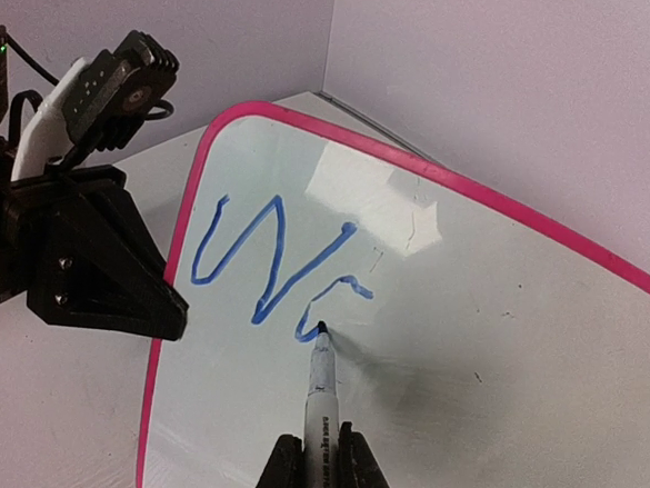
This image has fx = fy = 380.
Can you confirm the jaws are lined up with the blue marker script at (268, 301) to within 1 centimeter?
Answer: no
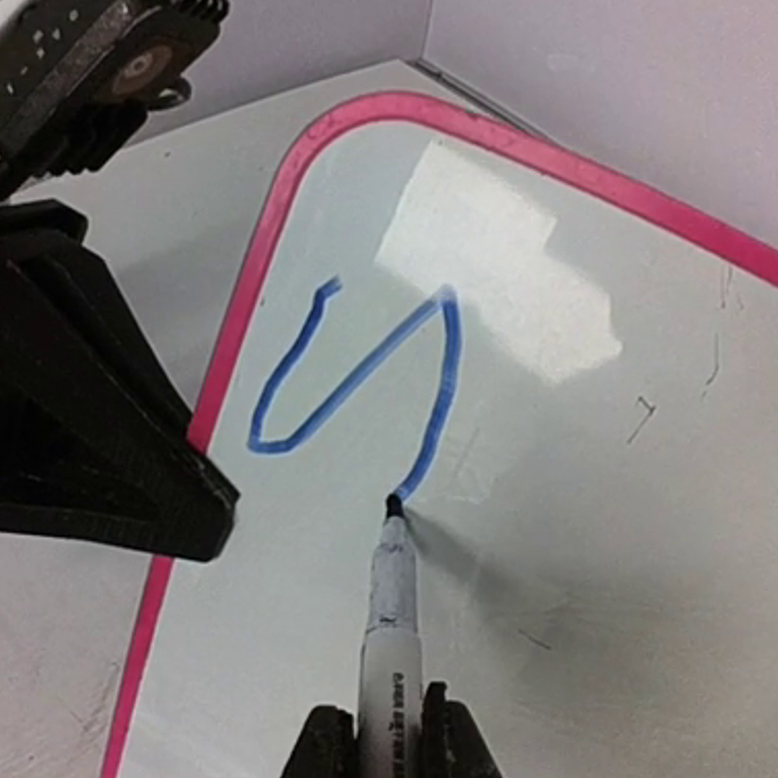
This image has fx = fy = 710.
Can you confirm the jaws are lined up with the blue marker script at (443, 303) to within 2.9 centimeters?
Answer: no
